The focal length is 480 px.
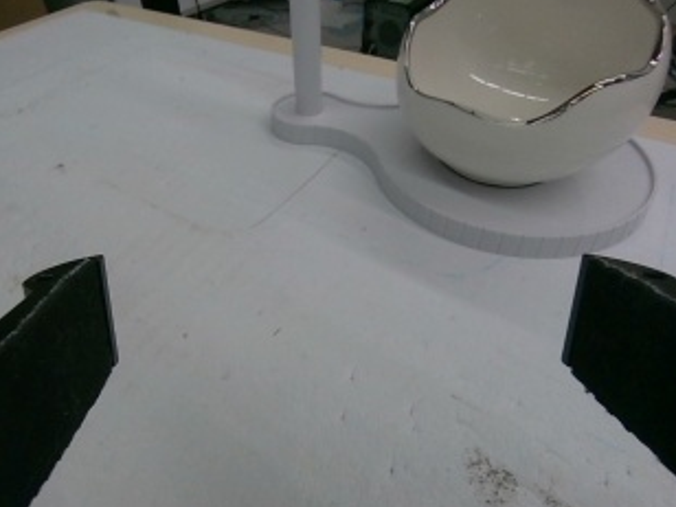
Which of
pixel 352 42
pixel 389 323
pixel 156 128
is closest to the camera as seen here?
pixel 389 323

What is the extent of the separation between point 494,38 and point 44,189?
315 mm

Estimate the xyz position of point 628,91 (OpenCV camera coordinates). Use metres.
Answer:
(0.133, -0.075, 0.234)

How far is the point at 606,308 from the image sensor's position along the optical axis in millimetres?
89

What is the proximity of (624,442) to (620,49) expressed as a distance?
7.90 inches

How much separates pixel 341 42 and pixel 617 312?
2509mm

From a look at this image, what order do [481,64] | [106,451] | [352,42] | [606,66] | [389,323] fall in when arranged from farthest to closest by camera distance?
[352,42], [481,64], [606,66], [389,323], [106,451]

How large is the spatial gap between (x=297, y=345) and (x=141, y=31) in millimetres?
467

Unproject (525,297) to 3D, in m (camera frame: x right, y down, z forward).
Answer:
(0.094, 0.022, 0.252)

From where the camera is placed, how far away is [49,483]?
0.568 feet

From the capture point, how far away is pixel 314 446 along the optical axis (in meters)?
0.191

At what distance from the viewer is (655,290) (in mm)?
81

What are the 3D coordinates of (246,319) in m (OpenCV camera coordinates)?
(-0.046, 0.033, 0.235)

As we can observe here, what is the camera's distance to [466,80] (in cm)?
31.9

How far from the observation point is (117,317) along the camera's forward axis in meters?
0.233

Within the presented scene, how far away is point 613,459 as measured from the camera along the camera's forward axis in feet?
0.636

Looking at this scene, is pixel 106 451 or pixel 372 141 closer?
pixel 106 451

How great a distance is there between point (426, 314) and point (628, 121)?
13.9cm

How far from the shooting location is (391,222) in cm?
29.0

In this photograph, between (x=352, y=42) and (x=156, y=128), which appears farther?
(x=352, y=42)

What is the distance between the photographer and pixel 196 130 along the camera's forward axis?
364 millimetres

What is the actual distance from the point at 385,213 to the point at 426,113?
6.4 centimetres

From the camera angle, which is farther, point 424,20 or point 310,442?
point 424,20
